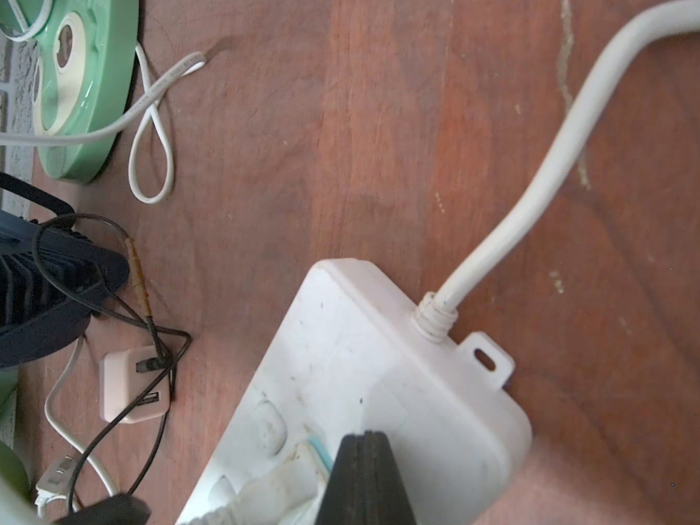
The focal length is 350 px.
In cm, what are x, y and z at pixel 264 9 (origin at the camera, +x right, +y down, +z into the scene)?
(-4.3, -12.2, 18.2)

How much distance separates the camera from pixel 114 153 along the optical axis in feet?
0.99

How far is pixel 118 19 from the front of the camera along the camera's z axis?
26.1 cm

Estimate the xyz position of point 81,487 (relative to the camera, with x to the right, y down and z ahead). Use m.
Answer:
(-0.247, 0.194, 0.341)

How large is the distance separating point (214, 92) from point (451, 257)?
0.17m

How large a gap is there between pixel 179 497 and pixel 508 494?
0.716ft

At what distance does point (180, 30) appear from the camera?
0.777 ft

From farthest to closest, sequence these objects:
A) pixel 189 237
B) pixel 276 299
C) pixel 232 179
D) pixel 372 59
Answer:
pixel 189 237 > pixel 232 179 > pixel 276 299 > pixel 372 59

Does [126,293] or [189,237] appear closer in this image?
[189,237]

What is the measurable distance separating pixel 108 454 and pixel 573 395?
358 millimetres

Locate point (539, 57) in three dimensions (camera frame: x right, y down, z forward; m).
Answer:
(0.057, -0.057, 0.100)

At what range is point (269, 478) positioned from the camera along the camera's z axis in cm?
10.2

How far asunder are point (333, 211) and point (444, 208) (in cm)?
5.1

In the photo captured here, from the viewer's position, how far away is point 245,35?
0.629ft

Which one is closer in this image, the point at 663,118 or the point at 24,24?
the point at 663,118

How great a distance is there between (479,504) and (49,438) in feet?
1.66

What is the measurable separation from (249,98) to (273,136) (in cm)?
3.1

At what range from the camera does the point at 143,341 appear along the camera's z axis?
0.27 meters

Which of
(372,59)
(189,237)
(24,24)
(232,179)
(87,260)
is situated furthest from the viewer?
(24,24)

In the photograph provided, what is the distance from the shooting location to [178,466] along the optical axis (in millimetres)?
234

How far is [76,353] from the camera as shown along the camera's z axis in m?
0.35

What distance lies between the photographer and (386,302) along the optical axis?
10.3cm

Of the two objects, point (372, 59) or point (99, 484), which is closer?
point (372, 59)
